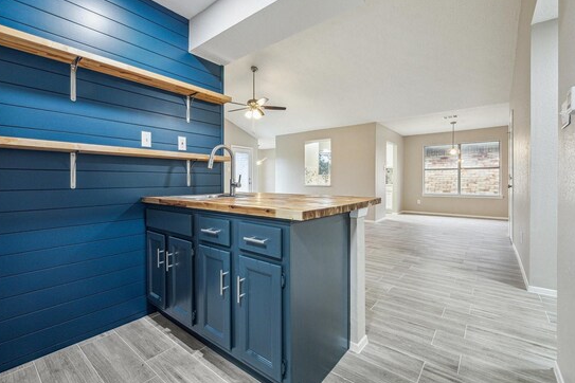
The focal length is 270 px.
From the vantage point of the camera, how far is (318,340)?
4.80 ft

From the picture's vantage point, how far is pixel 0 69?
4.76 feet

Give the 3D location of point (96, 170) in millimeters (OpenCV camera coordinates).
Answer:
(-1371, -150, 1863)

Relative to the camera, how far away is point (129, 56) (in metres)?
1.99

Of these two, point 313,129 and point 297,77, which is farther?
point 313,129

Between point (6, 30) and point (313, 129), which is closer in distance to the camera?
point (6, 30)

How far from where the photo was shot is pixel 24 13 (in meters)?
1.52

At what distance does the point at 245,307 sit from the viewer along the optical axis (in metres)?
1.42

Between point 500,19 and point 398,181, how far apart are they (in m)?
5.75

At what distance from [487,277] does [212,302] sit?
298 cm

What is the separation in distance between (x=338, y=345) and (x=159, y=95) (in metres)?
2.24

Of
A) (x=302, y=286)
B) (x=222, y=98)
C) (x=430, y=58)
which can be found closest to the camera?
(x=302, y=286)

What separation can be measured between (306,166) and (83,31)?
6593 millimetres

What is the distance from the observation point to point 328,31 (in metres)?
3.70

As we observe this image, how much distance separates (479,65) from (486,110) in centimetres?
228

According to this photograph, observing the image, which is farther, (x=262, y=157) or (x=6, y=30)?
(x=262, y=157)

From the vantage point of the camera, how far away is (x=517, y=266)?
3470 mm

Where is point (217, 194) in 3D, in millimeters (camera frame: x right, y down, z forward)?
(-656, 21, 2485)

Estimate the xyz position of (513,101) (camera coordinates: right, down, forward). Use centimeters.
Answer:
(342, -139, 431)

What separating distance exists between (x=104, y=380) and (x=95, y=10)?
2.39 m

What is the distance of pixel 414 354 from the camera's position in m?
1.76

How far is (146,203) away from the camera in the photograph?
2.08 metres

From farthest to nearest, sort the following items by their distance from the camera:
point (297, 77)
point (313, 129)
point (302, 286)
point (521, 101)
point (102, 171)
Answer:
point (313, 129)
point (297, 77)
point (521, 101)
point (102, 171)
point (302, 286)
